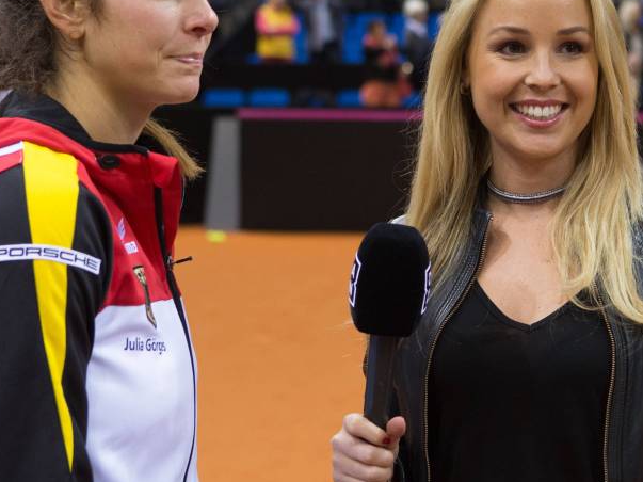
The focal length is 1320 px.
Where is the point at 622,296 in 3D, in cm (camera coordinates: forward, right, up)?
(248, 57, -11)

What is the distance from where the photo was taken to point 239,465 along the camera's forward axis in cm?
685

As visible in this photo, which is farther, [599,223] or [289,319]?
[289,319]

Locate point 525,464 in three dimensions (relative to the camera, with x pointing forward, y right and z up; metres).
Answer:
(2.50, 0.39, -0.43)

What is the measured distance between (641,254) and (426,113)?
1.93 ft

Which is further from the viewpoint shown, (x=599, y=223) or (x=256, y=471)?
(x=256, y=471)

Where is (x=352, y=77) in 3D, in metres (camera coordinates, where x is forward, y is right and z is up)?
(17.83, 0.42, 2.22)

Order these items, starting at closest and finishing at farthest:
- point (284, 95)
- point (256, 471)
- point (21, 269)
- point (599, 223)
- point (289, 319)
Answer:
point (21, 269), point (599, 223), point (256, 471), point (289, 319), point (284, 95)

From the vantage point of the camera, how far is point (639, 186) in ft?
8.91

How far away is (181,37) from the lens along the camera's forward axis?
212 cm

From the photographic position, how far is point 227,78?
17953mm

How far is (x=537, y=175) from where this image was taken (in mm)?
2745

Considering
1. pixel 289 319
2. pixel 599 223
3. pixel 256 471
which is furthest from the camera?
pixel 289 319

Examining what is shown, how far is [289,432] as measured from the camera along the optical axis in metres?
7.45

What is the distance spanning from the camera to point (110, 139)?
2150 millimetres

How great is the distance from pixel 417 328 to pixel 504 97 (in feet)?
1.64

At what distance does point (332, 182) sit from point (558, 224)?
12887 millimetres

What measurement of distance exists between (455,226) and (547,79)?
1.24 feet

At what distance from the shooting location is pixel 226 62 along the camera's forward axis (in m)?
18.6

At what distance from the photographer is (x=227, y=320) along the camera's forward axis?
10.6m

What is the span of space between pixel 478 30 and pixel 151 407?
1.14 metres

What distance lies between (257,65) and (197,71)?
1587cm

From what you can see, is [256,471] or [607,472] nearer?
[607,472]
